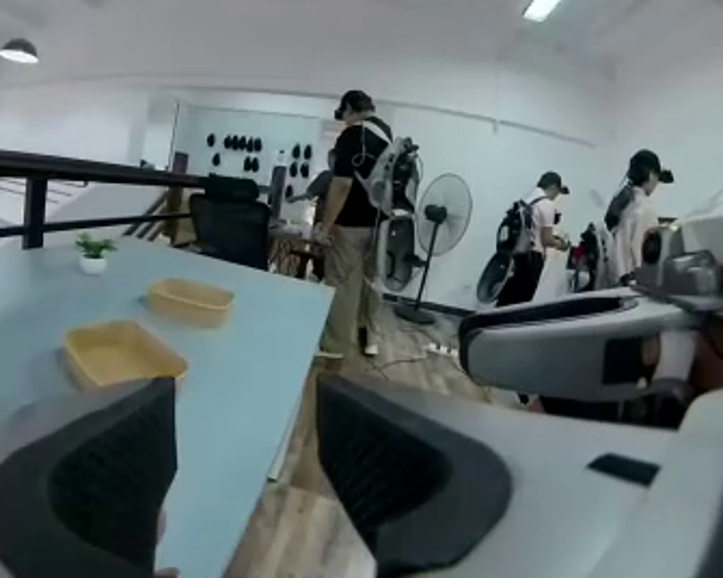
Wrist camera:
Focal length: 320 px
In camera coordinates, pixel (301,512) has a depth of 1.075 m.
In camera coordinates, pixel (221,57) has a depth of 3.028 m.
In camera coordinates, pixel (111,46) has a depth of 2.795 m.
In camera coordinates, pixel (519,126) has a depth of 3.336 m.
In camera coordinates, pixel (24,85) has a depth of 2.806 m.
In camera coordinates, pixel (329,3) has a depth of 2.893 m.
